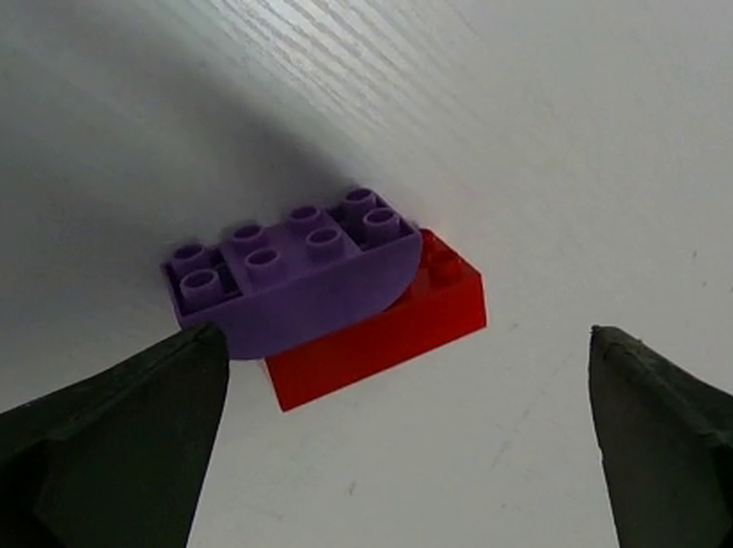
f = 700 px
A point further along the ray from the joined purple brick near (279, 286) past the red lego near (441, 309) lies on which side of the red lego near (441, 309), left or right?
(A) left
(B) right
B
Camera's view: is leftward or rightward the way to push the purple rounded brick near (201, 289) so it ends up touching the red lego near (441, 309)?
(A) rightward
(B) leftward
A
